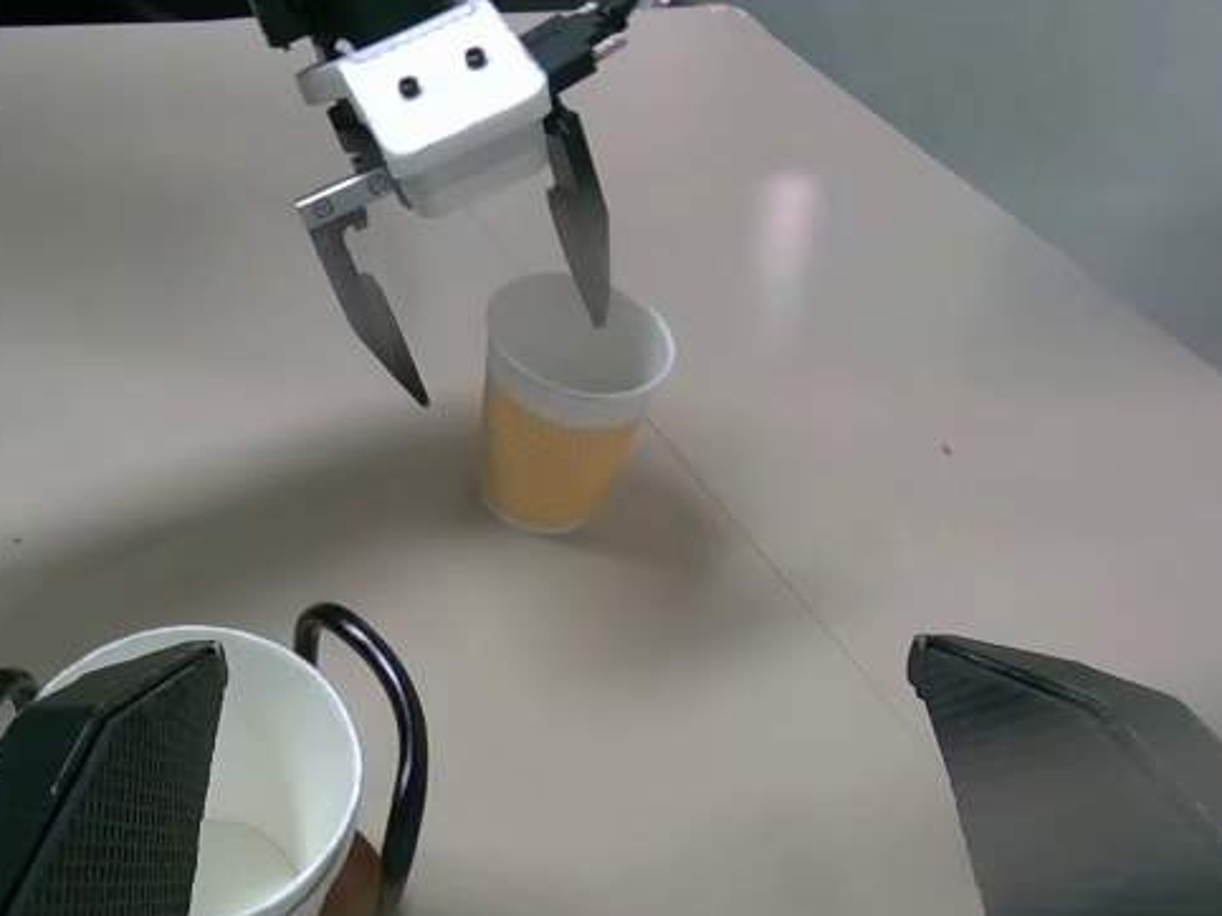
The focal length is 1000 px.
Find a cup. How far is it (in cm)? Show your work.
Position in the image: (542, 441)
Edges: (484, 400), (646, 408)
Span in the image = sqrt((646 - 484)^2 + (408 - 400)^2) = 162 px
True span ≈ 6.2 cm
Distance from the camera = focal length * true span / span in the image = 1000 * 6.2 / 162 = 38.3 cm
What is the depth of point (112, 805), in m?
0.074
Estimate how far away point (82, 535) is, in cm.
37.7
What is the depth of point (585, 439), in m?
0.374
